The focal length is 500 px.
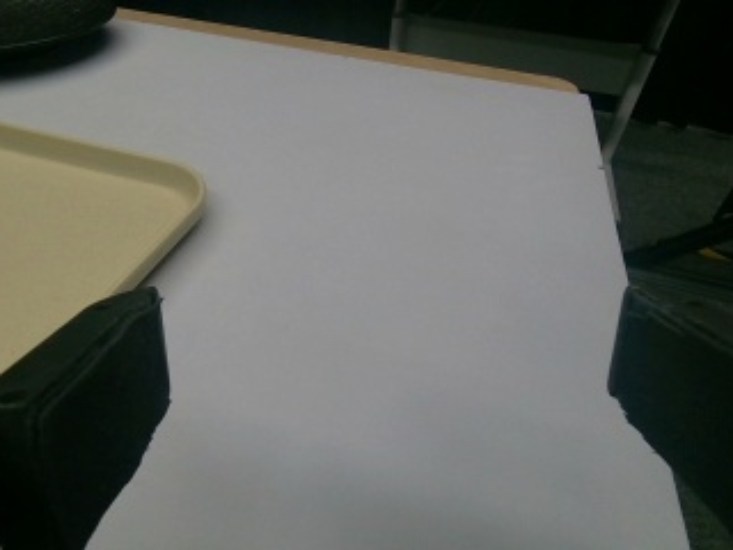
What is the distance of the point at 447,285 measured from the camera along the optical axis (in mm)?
233

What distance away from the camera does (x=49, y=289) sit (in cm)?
20.3

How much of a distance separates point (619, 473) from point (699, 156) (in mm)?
2044

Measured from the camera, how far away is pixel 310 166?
302mm

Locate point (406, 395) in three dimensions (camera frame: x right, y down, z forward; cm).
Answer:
(1.5, 4.4, 18.4)

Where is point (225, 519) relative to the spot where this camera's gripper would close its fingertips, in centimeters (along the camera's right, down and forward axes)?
(-4.5, 6.5, 3.2)

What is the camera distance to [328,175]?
0.295 m

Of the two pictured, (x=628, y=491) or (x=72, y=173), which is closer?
(x=628, y=491)

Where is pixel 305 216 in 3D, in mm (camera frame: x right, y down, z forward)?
(-32, -31, 262)

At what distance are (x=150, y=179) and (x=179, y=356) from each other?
0.401 ft

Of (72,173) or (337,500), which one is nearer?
(337,500)

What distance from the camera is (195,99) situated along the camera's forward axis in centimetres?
35.4

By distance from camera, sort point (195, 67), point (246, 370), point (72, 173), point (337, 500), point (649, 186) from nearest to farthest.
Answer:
point (337, 500) → point (246, 370) → point (72, 173) → point (195, 67) → point (649, 186)

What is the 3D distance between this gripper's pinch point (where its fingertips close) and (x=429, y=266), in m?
0.132

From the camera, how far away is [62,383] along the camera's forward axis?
0.059m

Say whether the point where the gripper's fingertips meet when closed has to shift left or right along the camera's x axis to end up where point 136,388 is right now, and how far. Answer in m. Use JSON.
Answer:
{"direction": "left", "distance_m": 0.040}

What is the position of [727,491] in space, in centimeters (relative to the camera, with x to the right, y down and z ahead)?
(4.9, 3.0, 7.0)

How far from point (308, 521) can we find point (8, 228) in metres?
0.197

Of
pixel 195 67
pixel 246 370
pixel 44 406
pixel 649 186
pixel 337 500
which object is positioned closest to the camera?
pixel 44 406

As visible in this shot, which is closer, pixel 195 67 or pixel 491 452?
pixel 491 452

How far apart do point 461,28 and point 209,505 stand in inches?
66.22

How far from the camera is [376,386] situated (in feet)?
0.611

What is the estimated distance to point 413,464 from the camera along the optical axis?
165 mm

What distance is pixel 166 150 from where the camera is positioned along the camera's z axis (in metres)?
0.296

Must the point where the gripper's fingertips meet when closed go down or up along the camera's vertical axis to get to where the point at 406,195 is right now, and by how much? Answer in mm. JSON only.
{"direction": "up", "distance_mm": 52}

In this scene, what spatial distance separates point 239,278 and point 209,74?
0.248 meters

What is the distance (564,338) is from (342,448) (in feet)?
0.359
